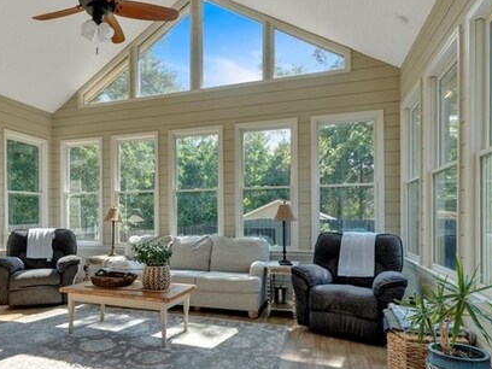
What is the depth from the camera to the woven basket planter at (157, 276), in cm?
361.1
